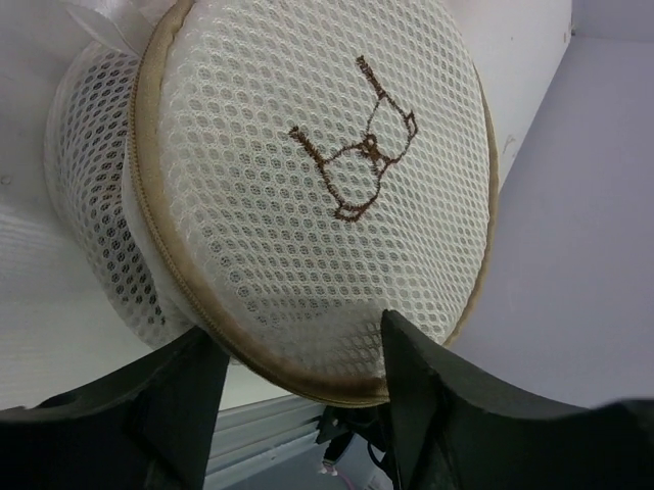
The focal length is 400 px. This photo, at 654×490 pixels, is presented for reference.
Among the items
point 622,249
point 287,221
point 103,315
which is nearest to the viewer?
point 287,221

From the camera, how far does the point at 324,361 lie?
0.426 ft

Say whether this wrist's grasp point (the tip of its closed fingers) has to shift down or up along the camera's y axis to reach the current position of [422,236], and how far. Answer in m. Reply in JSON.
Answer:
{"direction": "up", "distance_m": 0.029}

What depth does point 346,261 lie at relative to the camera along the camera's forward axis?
0.133 m

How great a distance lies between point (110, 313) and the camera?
0.729 ft

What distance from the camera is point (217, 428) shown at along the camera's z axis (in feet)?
1.108

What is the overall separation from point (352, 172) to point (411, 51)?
5.6 centimetres

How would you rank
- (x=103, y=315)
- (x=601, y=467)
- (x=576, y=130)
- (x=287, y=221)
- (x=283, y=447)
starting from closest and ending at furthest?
(x=601, y=467), (x=287, y=221), (x=103, y=315), (x=283, y=447), (x=576, y=130)

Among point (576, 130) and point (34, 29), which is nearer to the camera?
point (34, 29)

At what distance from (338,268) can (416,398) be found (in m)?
0.052

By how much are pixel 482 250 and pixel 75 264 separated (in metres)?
0.197

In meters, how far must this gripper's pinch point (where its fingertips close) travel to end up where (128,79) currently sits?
0.116

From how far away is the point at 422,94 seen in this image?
0.156 meters

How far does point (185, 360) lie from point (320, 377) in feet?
0.153

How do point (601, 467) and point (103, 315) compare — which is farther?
point (103, 315)

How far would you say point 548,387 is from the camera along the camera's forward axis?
0.720m

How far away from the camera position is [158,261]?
0.334 feet

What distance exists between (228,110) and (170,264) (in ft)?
0.149

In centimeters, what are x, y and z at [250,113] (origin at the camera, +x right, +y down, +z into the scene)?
(-2.4, -3.9, 11.4)

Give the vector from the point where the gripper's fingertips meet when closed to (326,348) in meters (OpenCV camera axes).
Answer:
(0.006, 0.009, -0.017)

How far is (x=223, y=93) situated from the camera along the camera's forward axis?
110mm

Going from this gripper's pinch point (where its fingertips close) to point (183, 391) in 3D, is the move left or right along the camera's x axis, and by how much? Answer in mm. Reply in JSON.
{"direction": "left", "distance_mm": 27}

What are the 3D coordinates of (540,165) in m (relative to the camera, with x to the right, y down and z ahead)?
(0.410, -0.164, 0.785)

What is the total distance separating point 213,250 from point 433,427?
7.0 centimetres

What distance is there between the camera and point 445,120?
165 mm

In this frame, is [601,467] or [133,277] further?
[133,277]

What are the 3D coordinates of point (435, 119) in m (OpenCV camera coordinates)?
(0.042, -0.052, 0.162)
